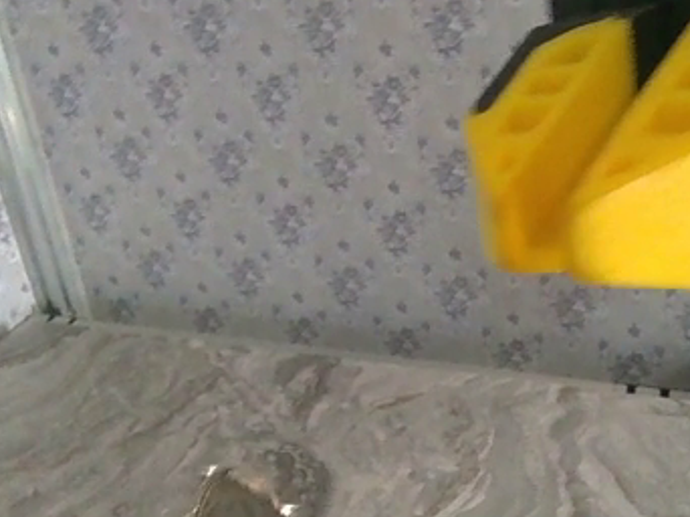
<question>Depth estimate for the spot at pixel x=632, y=47, please. Measure in inches. Leave out the unit.</question>
<answer>6.8</answer>
<question>So how far is the spot at pixel x=297, y=249 from the spot at pixel x=400, y=392? Measure in inches. Leave out the unit.</question>
<answer>8.2</answer>
<question>How far does the spot at pixel x=297, y=249 lie from the point of view of this shot? Measure in inches. Leave out the unit.</question>
<answer>32.7</answer>
